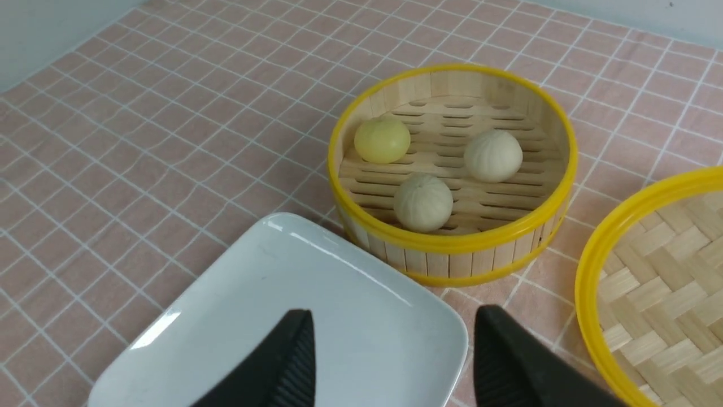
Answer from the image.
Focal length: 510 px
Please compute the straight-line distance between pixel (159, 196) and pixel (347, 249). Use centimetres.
Approximately 24.4 cm.
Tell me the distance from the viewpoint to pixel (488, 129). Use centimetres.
Approximately 52.6 cm.
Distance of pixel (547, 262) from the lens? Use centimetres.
Approximately 45.6 cm.
